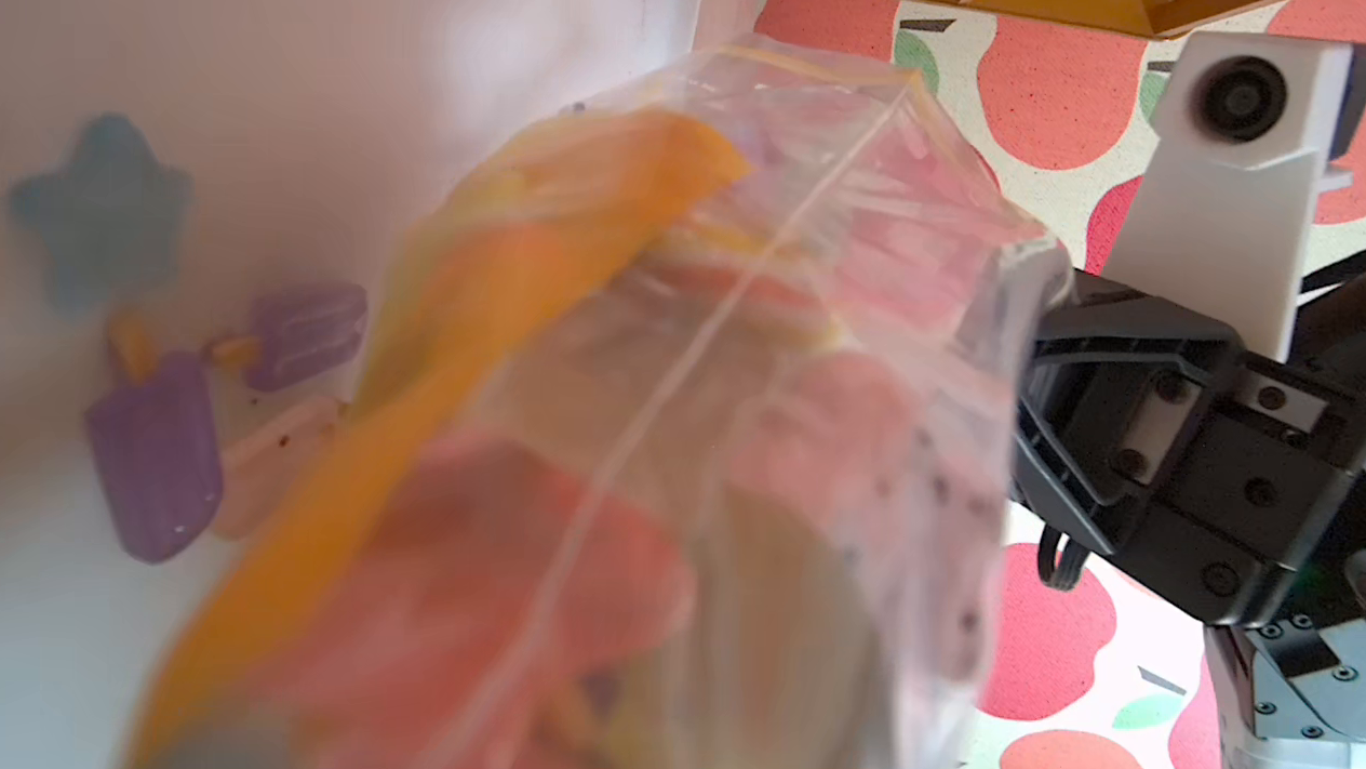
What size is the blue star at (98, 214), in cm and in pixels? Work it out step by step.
Real size ≈ 1.8 cm
Edge pixels: (58, 165), (156, 286)
Size in pixels = sqrt((156 - 58)^2 + (286 - 165)^2) = 156 px
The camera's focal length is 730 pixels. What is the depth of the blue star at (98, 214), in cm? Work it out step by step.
Depth = focal length * real size / size in pixels = 730 * 1.8 / 156 = 8.4 cm
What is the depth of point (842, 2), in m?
0.674
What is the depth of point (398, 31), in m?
0.128
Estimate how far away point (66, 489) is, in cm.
8.8
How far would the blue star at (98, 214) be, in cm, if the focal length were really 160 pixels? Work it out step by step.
Depth = focal length * real size / size in pixels = 160 * 1.8 / 156 = 1.8 cm
